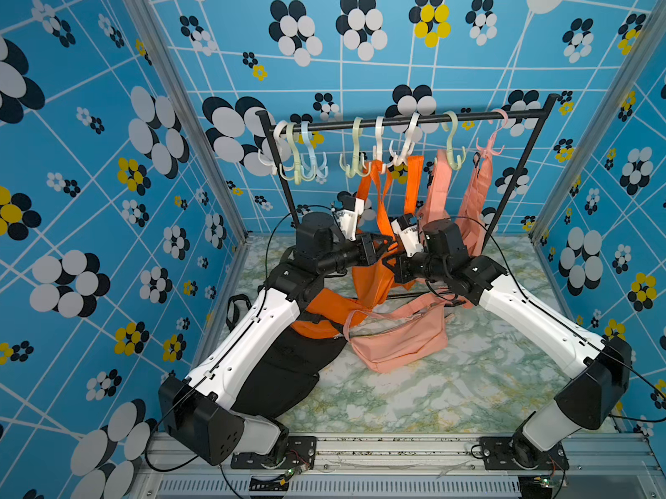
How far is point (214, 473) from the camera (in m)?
0.725
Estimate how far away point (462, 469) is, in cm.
73.6
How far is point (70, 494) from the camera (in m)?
0.576
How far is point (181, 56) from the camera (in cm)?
78.8
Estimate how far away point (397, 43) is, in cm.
77.9
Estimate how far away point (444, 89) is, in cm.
86.1
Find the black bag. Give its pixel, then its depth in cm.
(294, 364), 88.0 cm
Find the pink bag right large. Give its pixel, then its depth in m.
(435, 209), 0.785 m
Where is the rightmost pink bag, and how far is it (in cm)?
(473, 208), 87.2 cm
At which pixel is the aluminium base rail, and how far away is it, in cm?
(351, 465), 74.0 cm
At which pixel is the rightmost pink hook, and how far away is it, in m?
(491, 150), 0.748 m
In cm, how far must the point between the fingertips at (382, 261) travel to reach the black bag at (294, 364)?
40.4
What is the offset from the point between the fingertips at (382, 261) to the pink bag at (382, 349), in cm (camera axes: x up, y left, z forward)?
-25.2, -0.5, 11.5
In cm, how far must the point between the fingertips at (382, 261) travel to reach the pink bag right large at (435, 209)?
19.2
